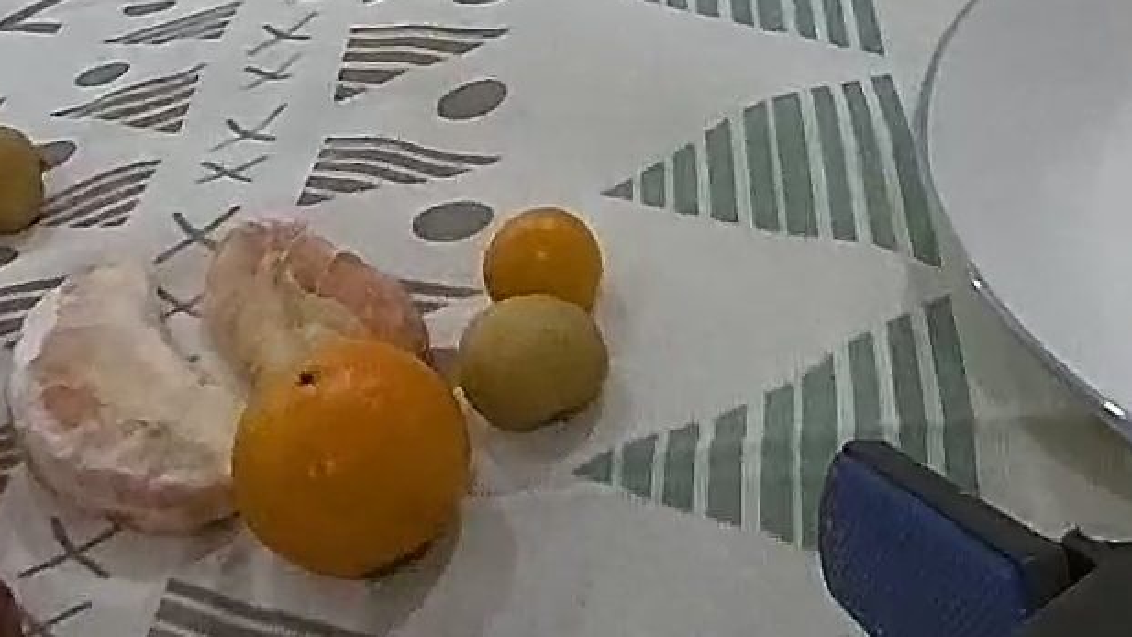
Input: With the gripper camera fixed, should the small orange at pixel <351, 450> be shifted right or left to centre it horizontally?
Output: Right.
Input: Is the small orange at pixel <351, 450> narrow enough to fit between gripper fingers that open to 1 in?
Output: Nope.
